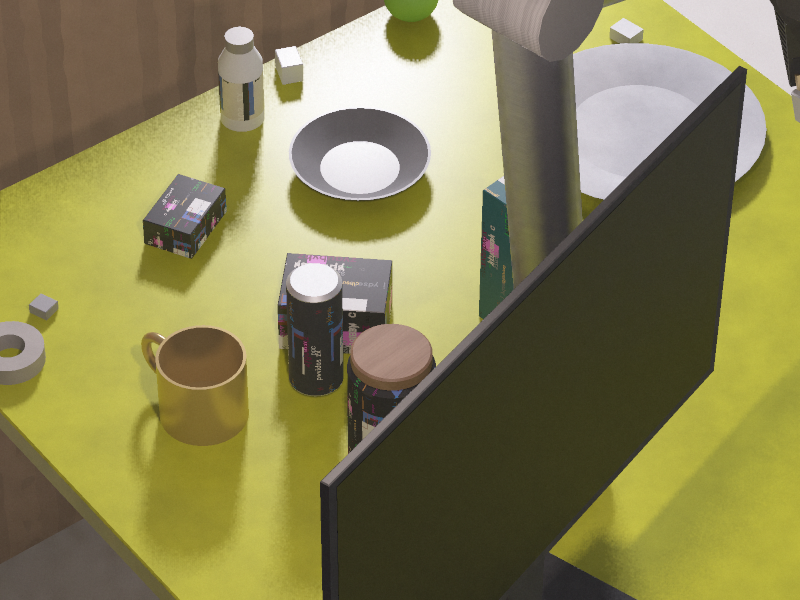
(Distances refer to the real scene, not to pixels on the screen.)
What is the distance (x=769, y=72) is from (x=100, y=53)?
1505 mm

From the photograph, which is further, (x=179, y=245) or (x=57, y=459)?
(x=179, y=245)

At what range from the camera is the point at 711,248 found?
8.393 ft

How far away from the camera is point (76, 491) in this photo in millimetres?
2766

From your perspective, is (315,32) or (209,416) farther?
(315,32)

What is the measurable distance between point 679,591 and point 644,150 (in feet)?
1.972

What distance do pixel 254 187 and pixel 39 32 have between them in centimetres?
47.6

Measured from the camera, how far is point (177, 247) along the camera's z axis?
9.810 ft

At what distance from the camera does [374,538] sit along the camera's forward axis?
7.279ft

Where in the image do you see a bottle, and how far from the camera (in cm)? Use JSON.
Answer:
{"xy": [241, 82], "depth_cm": 308.8}

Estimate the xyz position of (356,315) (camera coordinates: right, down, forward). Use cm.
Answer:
(-4.2, 1.5, 285.8)

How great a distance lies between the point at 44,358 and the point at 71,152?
28.57 inches

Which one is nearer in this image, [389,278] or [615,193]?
[615,193]

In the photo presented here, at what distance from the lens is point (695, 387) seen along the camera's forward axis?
2.677m

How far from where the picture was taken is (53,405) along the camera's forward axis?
2.845 meters

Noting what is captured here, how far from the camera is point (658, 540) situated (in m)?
2.725

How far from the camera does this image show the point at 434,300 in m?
2.951

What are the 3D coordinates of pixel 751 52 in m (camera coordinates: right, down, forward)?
(0.560, -0.394, 4.712)
